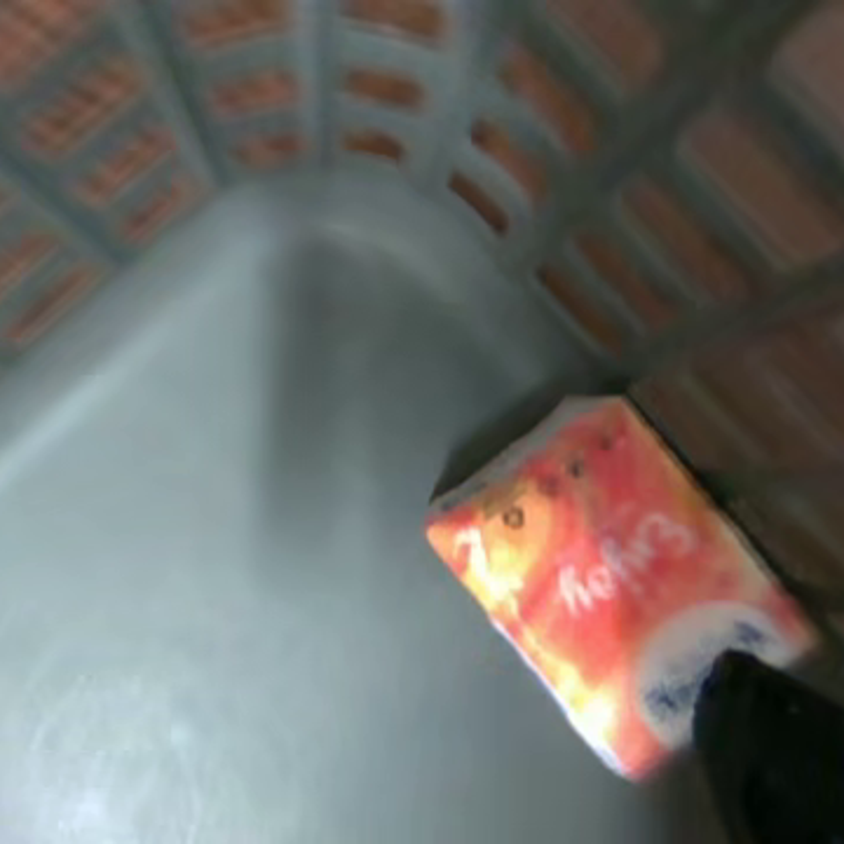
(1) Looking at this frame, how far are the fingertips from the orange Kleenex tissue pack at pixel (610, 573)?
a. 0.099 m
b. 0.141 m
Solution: a. 0.099 m
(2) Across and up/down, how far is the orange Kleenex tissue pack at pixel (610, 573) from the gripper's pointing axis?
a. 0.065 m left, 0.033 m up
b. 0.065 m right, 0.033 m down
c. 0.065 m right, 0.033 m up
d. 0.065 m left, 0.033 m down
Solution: b. 0.065 m right, 0.033 m down
